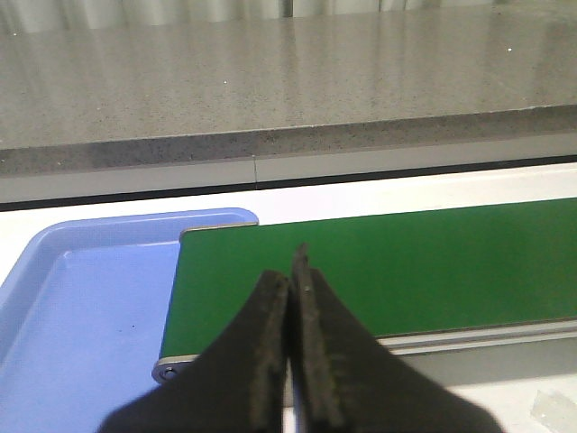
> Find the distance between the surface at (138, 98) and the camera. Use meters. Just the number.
0.69
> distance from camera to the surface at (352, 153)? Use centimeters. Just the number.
61
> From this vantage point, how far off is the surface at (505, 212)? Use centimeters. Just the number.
44
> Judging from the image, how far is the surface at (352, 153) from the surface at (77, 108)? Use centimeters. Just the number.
41
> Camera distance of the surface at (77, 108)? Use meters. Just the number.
0.67
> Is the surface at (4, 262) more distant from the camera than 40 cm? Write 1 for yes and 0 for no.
1
